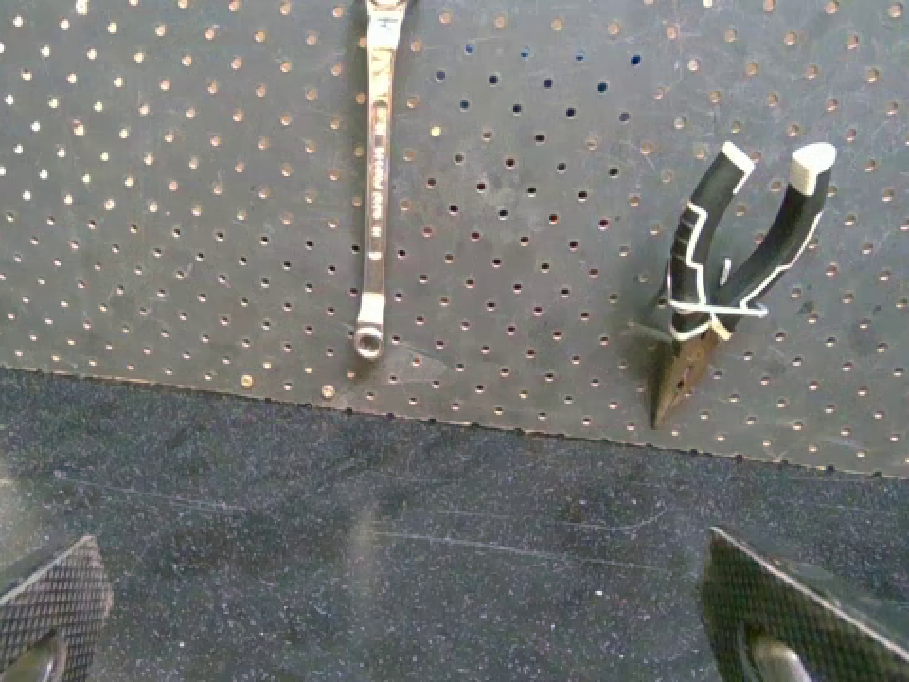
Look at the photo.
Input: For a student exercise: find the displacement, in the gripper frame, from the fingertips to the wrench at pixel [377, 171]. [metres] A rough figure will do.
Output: 0.02 left, 0.01 up, 0.25 forward
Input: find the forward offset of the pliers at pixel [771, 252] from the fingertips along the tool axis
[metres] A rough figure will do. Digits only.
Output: 0.20
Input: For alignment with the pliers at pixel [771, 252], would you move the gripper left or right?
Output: right
